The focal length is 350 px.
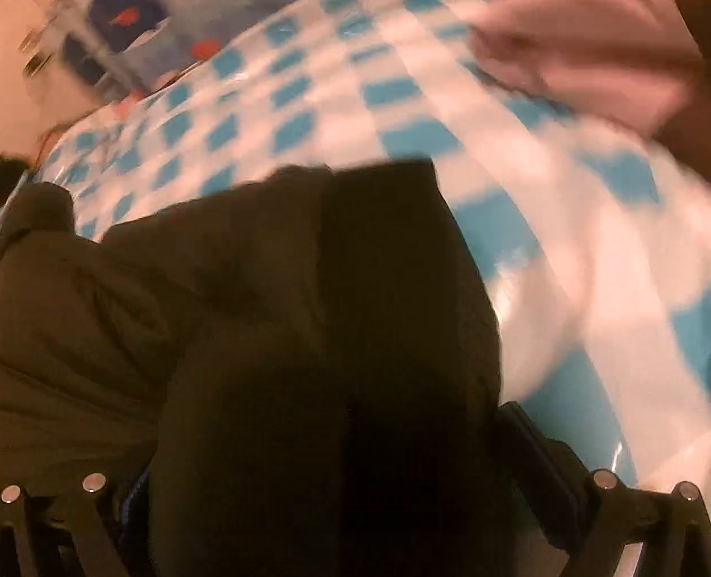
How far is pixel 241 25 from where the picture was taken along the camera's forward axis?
27.73 inches

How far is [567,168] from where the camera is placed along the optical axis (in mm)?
193

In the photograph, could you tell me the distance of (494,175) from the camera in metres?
0.211

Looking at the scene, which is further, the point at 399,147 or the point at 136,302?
the point at 399,147

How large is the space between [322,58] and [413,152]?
309 millimetres

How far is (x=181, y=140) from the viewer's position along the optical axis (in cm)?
50.3

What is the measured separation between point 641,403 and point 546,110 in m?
0.239

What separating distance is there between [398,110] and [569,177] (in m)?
0.175

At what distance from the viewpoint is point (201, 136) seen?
0.477 metres

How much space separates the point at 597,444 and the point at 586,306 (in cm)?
6.6

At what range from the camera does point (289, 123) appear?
37.1cm

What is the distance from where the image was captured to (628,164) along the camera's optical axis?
173 mm

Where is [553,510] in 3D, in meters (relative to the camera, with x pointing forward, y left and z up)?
(0.064, -0.051, -0.055)

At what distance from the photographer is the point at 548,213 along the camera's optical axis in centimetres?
18.0

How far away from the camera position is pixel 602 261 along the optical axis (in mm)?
149

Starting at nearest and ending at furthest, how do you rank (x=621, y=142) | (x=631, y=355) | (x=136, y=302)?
(x=631, y=355) → (x=136, y=302) → (x=621, y=142)

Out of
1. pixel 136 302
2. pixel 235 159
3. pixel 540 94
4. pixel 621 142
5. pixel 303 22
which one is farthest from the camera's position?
pixel 303 22

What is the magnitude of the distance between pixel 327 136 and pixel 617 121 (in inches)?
10.34

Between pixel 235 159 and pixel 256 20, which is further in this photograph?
pixel 256 20

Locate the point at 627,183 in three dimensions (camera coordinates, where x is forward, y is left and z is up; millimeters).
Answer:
(166, -174, 71)

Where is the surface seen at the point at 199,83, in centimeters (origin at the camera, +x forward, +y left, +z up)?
(53.6, 29.3, 39.8)

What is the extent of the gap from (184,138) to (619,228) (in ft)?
1.957

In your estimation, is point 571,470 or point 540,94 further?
point 540,94
